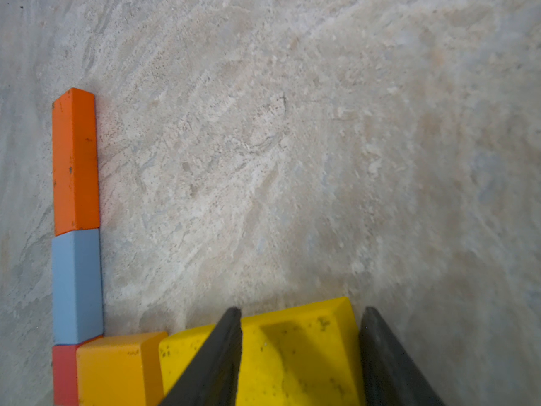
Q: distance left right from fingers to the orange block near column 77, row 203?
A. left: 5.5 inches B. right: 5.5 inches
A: A. left: 5.5 inches
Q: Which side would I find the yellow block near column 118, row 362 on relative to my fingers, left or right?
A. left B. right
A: A. left
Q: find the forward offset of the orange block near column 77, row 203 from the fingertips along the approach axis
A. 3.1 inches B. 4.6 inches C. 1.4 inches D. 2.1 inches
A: A. 3.1 inches
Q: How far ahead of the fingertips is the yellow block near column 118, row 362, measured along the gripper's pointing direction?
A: 0.7 inches
